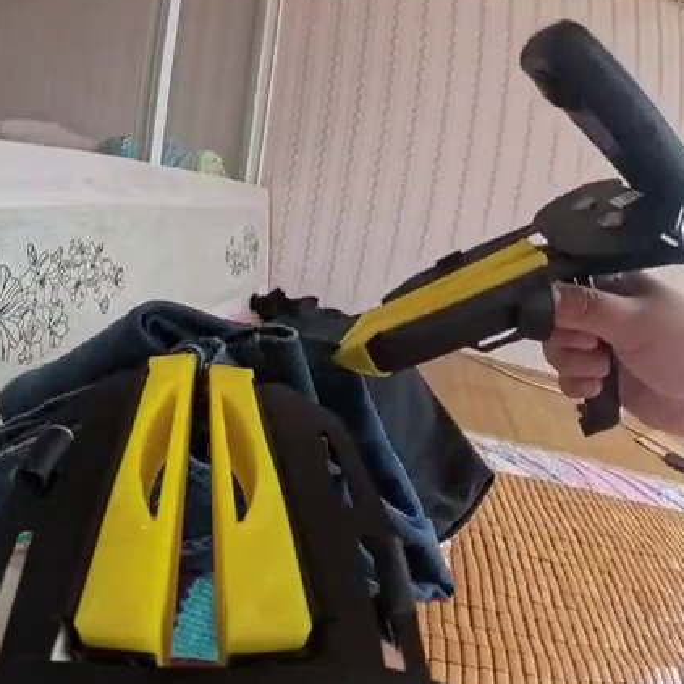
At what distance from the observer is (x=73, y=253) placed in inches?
37.61

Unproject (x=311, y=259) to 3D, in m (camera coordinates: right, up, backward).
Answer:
(-0.175, 0.499, -2.766)

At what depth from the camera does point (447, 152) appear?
252.3 cm

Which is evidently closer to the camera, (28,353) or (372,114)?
(28,353)

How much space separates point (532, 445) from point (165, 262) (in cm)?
145.6

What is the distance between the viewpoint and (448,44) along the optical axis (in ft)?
7.74

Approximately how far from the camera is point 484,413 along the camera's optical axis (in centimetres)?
181.9

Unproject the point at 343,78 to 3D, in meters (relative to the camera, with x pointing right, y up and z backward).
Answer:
(0.087, 1.538, -2.478)

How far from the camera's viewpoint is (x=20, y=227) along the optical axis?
772 millimetres

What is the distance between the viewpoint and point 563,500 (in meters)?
1.30

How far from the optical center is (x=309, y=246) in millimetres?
2744

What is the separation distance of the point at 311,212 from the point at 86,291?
185.5 centimetres

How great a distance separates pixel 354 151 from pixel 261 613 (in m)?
2.77

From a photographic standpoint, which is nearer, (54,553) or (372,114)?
(54,553)

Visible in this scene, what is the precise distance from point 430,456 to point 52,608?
705mm

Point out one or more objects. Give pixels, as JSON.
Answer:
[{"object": "blue jeans", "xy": [101, 353]}]

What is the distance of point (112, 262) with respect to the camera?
3.694 feet
